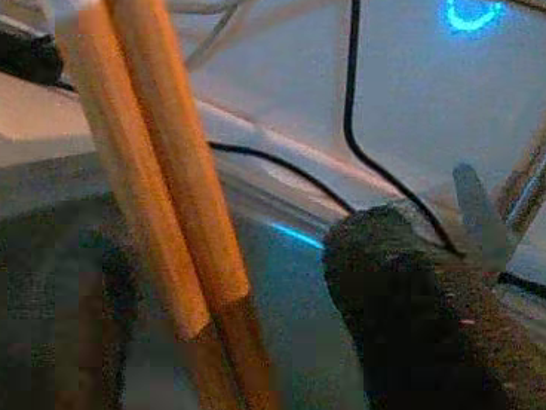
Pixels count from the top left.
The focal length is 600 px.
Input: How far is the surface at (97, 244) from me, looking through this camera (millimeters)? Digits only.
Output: 96
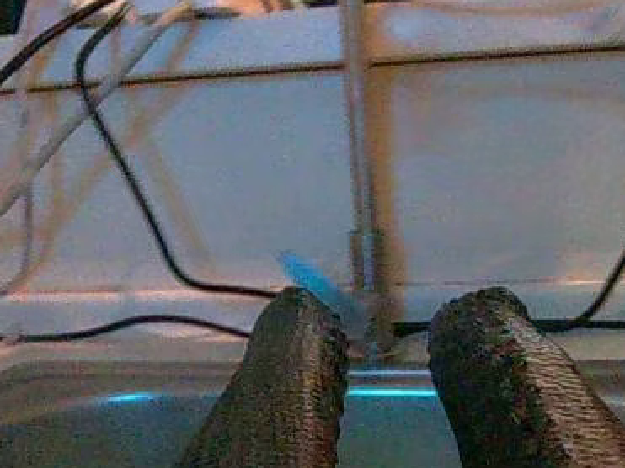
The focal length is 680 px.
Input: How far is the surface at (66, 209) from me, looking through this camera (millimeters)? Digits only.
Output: 529
